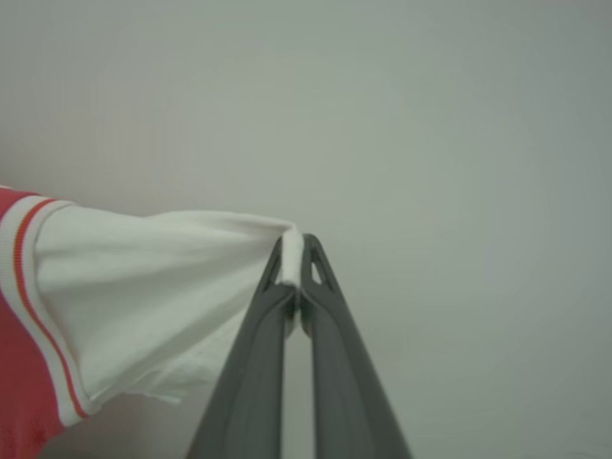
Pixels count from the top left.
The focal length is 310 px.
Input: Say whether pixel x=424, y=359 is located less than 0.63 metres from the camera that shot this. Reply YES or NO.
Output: YES
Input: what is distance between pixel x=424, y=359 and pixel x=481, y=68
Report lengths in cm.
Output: In the real scene, pixel x=424, y=359 and pixel x=481, y=68 are separated by 27.1 centimetres, point to point.
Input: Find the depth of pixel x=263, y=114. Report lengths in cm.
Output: Pixel x=263, y=114 is at a depth of 22.9 centimetres.
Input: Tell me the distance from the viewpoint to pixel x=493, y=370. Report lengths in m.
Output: Relative to the camera, pixel x=493, y=370 sits at a depth of 0.315 metres.
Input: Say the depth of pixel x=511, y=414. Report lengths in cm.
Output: Looking through the camera, pixel x=511, y=414 is about 35.0 centimetres away.
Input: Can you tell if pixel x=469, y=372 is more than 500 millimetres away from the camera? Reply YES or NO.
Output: NO
